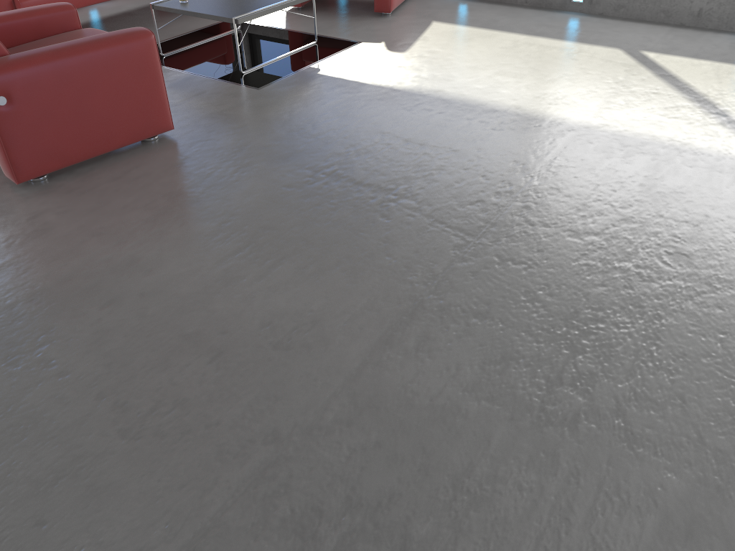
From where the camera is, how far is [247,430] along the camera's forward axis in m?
2.15

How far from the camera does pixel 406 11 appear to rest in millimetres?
6619

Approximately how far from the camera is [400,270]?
114 inches

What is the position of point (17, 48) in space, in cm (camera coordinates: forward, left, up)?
(408, 224, 146)

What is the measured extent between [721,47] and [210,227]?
15.6 feet

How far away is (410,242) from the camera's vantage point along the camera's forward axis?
307 centimetres

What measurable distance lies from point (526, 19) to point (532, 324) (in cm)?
473

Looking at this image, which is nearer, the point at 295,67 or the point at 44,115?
the point at 44,115

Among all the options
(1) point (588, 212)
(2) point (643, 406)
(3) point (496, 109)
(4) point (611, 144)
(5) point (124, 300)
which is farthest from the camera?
(3) point (496, 109)

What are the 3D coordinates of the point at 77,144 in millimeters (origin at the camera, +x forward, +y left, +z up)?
(3678, 1678, 757)

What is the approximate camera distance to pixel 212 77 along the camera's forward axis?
200 inches

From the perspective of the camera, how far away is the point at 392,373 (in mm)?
2359

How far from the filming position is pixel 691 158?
3.76 m

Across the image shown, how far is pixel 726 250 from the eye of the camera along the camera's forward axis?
297 centimetres

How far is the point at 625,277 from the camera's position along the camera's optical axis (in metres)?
2.82

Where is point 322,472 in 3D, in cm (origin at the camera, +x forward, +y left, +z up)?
(201, 14, -62)

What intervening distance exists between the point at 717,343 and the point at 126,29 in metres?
3.49

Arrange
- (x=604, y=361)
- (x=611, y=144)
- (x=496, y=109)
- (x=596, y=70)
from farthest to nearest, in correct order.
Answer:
(x=596, y=70), (x=496, y=109), (x=611, y=144), (x=604, y=361)

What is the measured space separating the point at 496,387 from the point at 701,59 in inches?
170

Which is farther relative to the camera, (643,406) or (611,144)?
(611,144)

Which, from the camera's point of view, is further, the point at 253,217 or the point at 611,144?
the point at 611,144

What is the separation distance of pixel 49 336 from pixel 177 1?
3.79m

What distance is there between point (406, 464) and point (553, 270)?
1.26 meters
